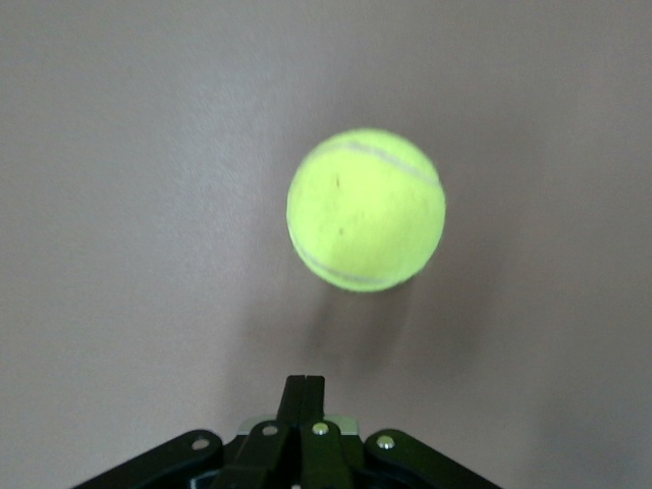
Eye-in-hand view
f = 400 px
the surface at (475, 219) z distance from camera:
8 inches.
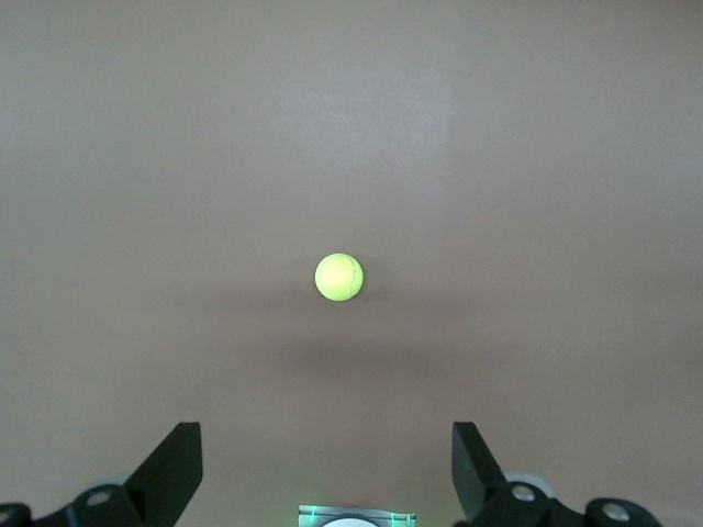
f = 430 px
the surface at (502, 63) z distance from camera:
23 inches.
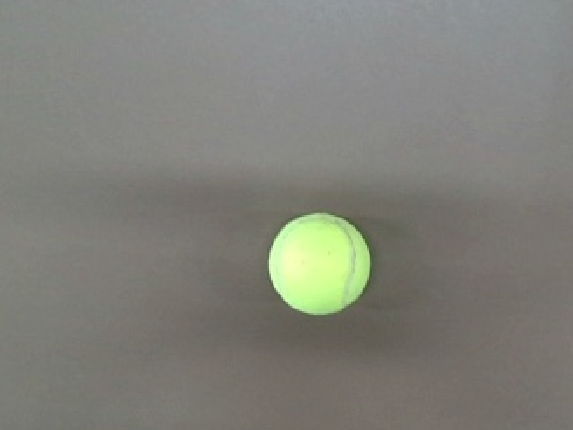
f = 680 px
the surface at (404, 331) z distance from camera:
19 inches.
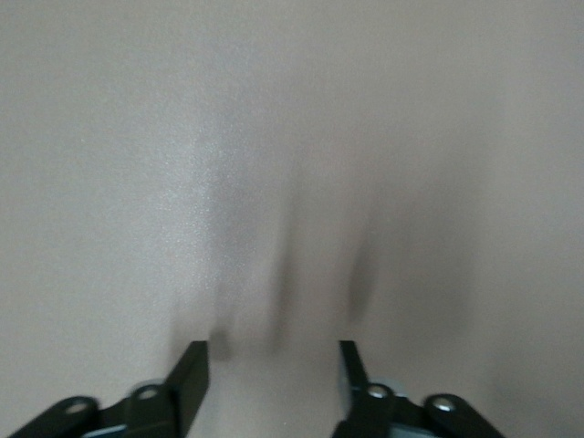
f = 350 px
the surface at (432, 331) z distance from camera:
7 inches.
